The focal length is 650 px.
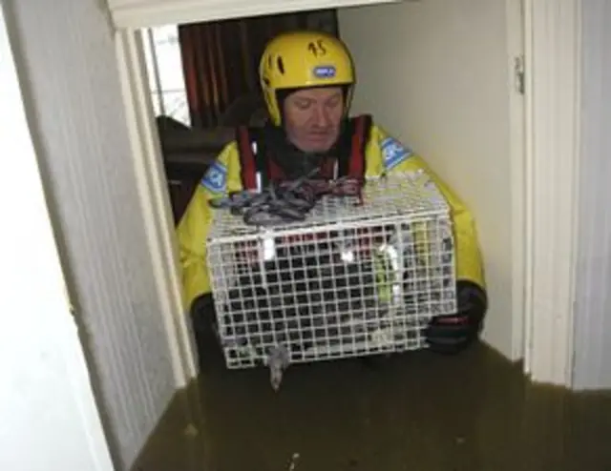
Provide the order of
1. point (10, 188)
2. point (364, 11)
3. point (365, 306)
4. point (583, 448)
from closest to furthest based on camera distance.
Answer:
point (10, 188)
point (583, 448)
point (365, 306)
point (364, 11)

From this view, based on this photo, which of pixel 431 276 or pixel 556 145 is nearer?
pixel 556 145

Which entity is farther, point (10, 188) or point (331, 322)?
point (331, 322)

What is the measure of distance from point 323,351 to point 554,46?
87 cm

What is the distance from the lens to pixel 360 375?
5.50 ft

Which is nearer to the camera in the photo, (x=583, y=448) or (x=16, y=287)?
(x=16, y=287)

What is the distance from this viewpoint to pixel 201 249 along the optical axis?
175 cm

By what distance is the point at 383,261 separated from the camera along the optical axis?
157 cm

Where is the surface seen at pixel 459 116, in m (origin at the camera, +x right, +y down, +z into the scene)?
(0.41, -0.31, 1.70)

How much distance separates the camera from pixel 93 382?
1.26 m

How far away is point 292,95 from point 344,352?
0.72m

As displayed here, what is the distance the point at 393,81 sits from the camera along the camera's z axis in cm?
207

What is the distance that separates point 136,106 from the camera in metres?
1.50

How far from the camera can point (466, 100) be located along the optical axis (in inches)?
64.7

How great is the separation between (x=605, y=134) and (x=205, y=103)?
2.20m

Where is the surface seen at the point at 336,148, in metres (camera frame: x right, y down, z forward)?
(0.09, -0.25, 1.88)

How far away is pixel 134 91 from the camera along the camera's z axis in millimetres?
1479

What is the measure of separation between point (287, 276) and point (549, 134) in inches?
27.0

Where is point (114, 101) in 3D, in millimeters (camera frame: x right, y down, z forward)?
(-420, -294, 1418)

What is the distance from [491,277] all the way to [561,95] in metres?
0.56

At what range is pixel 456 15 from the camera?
62.8 inches

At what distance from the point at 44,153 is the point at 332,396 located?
34.9 inches

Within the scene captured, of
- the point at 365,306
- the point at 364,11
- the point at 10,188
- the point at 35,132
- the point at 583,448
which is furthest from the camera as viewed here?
the point at 364,11
